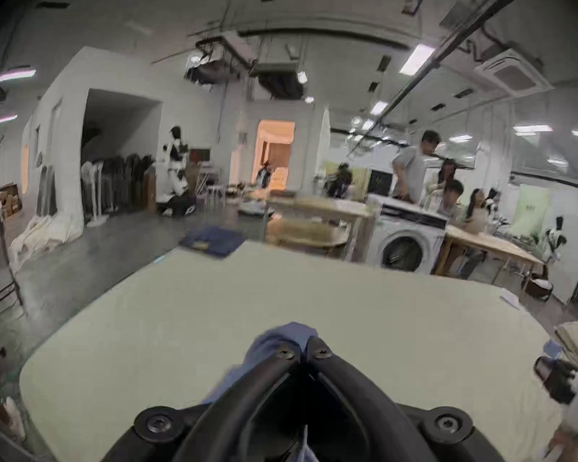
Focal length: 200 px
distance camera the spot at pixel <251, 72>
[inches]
It's 174.1 in away.
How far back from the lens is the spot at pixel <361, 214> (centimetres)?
Estimated at 145.8 cm.
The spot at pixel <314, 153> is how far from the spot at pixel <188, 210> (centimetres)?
They're about 409.1 cm apart.
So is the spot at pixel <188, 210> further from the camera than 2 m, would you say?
Yes
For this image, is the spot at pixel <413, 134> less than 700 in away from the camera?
Yes
